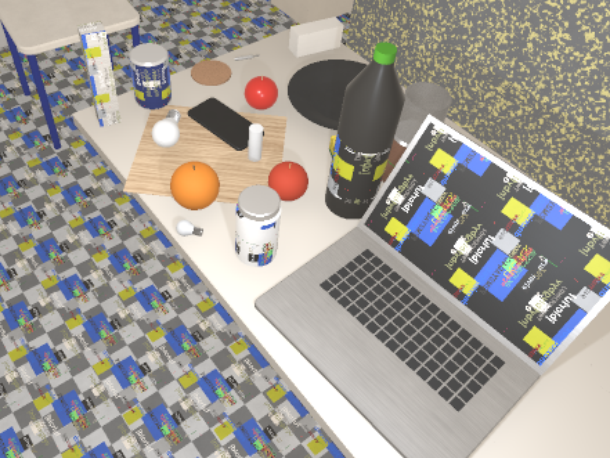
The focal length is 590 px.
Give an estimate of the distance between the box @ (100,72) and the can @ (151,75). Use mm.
101
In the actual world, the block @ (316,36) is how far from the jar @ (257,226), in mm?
617
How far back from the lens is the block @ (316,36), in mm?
1297
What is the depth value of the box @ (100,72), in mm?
1022
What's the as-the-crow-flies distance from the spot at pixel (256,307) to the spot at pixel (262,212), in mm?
148
